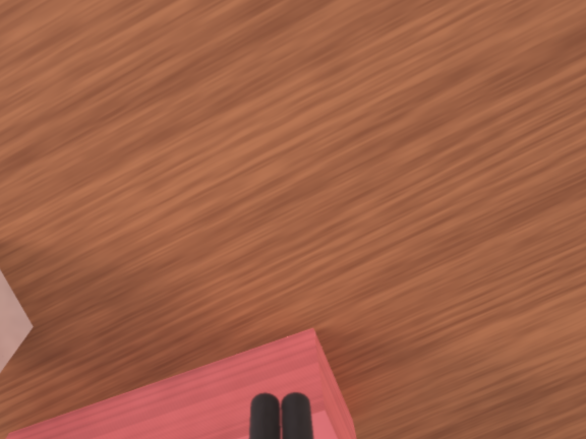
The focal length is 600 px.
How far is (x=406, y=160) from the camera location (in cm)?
18.0

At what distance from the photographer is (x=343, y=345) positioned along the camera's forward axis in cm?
20.2

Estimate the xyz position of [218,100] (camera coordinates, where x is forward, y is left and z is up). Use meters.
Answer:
(0.172, 0.022, 0.035)

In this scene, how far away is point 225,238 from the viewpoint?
0.187m

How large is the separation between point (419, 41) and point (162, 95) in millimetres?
74

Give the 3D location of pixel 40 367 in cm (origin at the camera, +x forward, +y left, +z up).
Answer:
(20.0, 8.6, -5.0)

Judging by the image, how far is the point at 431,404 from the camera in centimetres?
21.1

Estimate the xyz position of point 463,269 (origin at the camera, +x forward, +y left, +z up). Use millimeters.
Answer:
(194, -54, -16)

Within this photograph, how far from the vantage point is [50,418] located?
0.208 meters

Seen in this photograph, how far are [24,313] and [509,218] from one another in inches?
6.22

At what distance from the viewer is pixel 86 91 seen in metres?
0.169

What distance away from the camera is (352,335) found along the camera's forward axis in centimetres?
20.1

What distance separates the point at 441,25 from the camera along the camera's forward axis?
16.8cm

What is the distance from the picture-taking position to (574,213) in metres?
0.189
